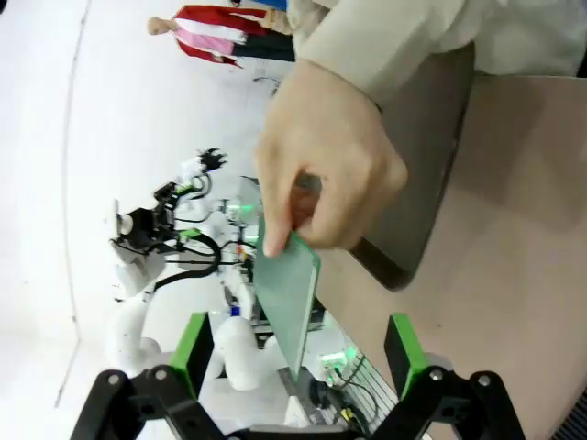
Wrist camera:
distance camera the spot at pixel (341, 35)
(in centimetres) 19.2 cm
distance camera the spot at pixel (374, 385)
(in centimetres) 86.3 cm
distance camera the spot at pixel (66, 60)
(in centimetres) 212.0 cm
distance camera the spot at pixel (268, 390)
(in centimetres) 310.8 cm
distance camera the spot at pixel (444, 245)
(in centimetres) 50.5 cm
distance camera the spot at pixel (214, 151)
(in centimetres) 283.6 cm
